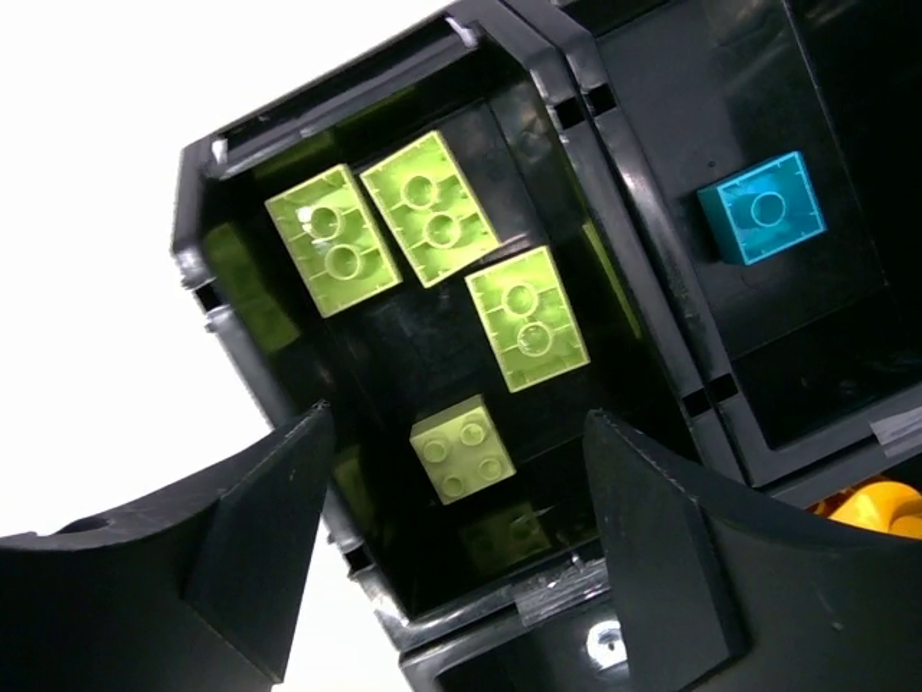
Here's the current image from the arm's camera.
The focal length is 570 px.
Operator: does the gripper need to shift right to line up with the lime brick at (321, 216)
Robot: No.
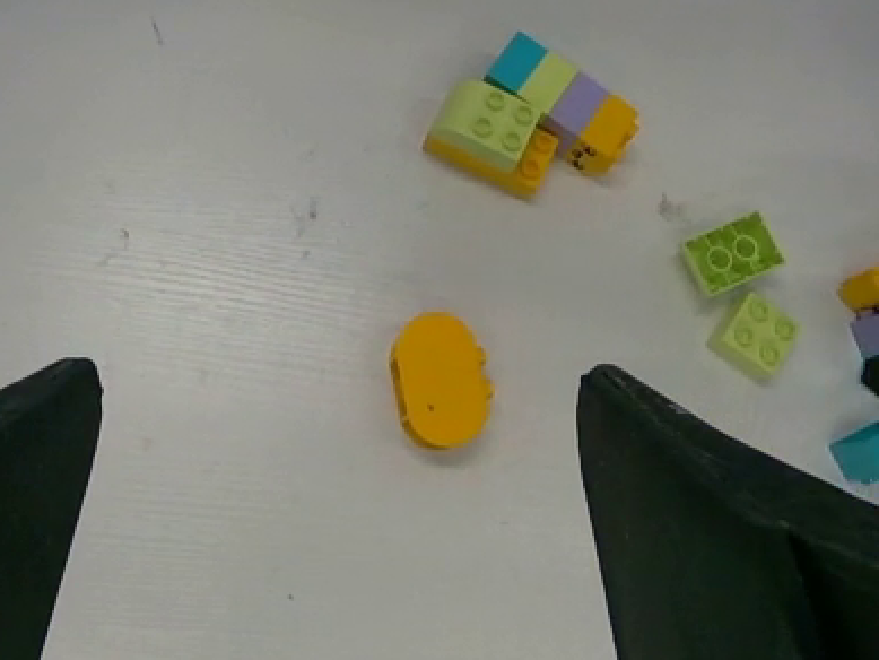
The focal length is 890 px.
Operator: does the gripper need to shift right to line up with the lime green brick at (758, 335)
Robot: Yes.
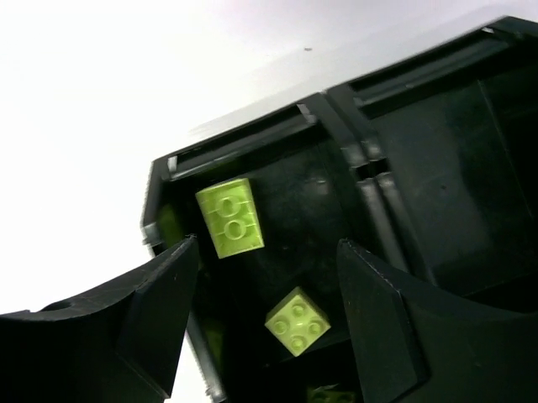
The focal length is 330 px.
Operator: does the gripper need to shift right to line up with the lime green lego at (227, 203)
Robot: No.
